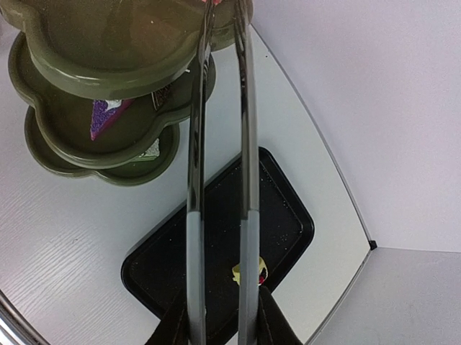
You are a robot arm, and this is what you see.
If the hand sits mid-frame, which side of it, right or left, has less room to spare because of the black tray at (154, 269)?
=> left
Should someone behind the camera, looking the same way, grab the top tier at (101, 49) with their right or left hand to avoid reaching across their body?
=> left
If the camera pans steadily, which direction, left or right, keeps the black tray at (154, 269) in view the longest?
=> left
